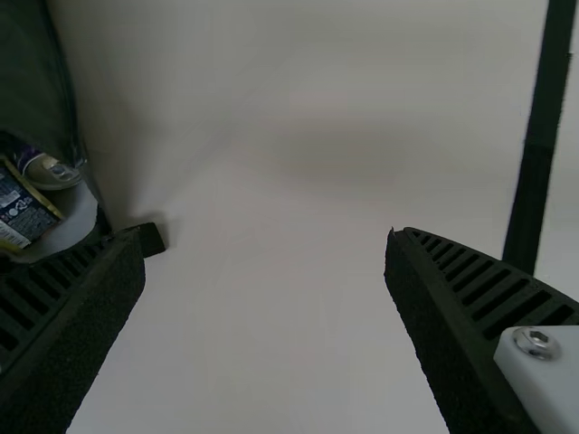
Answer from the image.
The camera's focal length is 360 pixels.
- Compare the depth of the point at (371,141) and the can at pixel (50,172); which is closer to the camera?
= point at (371,141)
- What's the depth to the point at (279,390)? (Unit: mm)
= 252
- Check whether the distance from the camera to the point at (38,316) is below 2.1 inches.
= No.
